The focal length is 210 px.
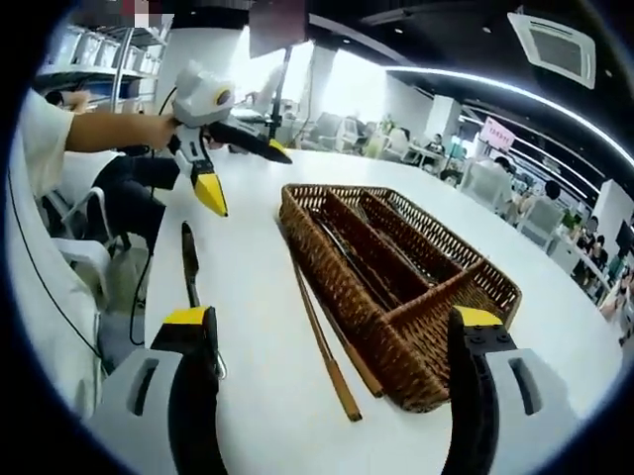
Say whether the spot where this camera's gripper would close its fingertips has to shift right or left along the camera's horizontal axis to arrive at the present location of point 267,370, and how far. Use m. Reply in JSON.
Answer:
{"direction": "left", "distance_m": 0.060}

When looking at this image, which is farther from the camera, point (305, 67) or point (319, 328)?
point (305, 67)

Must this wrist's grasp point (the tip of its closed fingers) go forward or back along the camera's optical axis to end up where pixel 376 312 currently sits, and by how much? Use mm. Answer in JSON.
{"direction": "forward", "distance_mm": 22}

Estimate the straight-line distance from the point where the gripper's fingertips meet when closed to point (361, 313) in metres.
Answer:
0.047

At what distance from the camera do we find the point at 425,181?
0.881 meters

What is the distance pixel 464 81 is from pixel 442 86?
119.7 cm

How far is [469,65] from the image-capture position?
2489 millimetres

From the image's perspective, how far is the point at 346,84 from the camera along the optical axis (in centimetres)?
405.1

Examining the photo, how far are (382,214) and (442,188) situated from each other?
0.687m

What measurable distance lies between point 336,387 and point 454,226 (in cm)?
50.7

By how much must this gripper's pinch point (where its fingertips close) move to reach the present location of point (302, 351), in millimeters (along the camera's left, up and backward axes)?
(34, -59, -27)

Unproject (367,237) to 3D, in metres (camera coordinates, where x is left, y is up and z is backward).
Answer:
(-0.052, -0.025, -0.279)

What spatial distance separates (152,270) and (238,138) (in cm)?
20.9

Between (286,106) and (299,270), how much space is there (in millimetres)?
2648

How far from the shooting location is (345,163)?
30.16 inches

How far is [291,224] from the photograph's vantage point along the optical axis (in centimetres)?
28.5

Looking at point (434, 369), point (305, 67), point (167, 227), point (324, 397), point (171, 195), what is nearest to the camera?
point (324, 397)

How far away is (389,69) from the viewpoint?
414.5 cm

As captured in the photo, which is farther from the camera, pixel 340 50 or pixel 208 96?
pixel 340 50

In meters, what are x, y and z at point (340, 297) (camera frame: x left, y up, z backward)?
(-0.011, -0.075, -0.192)

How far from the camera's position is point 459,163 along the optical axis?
10.925 ft

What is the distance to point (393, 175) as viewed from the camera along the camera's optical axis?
795 millimetres

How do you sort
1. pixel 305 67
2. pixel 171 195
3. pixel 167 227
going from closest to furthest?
pixel 167 227 < pixel 171 195 < pixel 305 67

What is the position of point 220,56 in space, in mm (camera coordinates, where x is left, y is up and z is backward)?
(2169, 3272, -2813)

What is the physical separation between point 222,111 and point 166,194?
20.8 cm

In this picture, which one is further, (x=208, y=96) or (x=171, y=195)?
(x=171, y=195)

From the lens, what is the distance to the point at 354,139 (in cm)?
403.8
